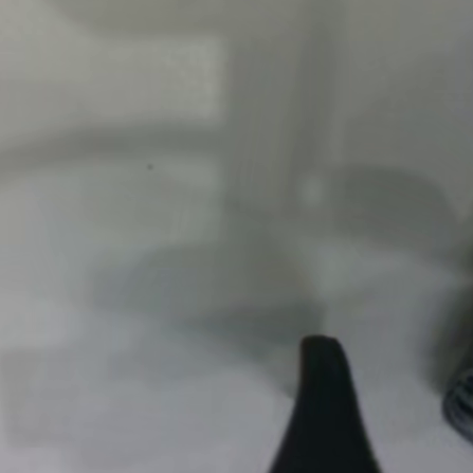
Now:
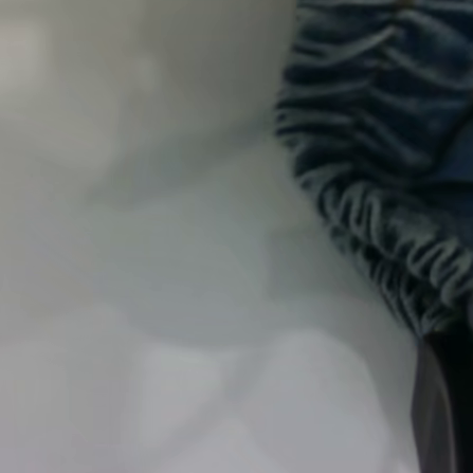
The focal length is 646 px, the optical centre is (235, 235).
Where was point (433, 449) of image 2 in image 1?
on the gripper
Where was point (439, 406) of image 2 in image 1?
on the gripper
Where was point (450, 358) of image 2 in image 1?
on the gripper
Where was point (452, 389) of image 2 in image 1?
on the gripper
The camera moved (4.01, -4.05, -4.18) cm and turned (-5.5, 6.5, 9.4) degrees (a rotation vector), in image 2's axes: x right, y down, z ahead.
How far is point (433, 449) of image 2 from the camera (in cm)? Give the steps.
Match in image 1: it moves with the camera, so can't triangulate
Depth by eye ≈ 11.7 cm
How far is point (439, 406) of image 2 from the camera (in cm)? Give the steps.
Match in image 1: it moves with the camera, so can't triangulate
Depth by eye ≈ 11.1 cm
